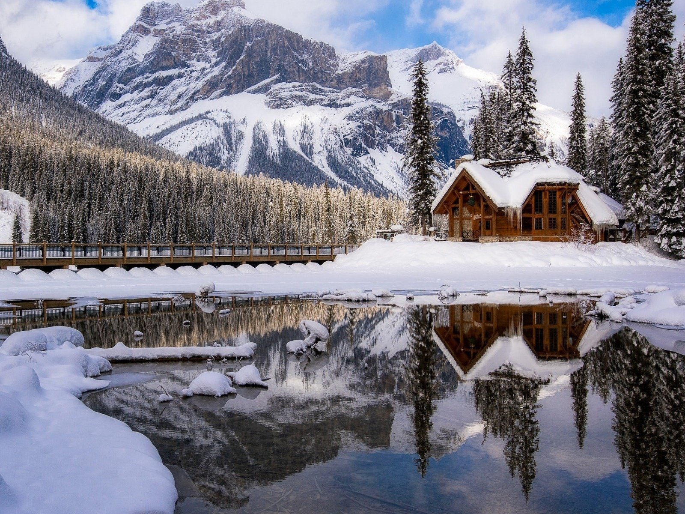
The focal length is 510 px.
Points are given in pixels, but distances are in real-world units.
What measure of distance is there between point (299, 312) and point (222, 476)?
12.5 metres

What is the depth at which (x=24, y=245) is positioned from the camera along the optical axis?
1326 inches

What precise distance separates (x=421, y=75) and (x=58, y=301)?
37.5 metres

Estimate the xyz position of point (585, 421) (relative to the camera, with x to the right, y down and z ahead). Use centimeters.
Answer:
(330, 223, 688)

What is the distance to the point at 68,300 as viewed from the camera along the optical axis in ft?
70.0

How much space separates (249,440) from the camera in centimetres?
621

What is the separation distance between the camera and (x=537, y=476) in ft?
17.3

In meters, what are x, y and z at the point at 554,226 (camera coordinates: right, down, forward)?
(16.95, -2.42, 40.50)

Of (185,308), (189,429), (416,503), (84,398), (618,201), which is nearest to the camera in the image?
(416,503)

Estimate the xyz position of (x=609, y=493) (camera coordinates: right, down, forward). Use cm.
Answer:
(255, 227, 485)

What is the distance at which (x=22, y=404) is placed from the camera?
595cm

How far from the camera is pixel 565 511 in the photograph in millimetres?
4547

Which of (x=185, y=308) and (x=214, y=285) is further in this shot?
(x=214, y=285)

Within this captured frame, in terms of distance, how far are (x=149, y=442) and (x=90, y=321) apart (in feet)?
36.6

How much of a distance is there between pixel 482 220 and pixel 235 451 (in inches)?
1461

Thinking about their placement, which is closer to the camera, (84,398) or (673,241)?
(84,398)

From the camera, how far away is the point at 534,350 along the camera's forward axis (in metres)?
11.1

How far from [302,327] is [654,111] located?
43141mm

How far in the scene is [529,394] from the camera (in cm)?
801

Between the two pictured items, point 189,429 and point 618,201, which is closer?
point 189,429

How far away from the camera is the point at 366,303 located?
2064cm

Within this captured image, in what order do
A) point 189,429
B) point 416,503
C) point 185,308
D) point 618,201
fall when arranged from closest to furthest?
point 416,503 < point 189,429 < point 185,308 < point 618,201

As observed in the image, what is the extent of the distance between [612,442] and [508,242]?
33.0 meters
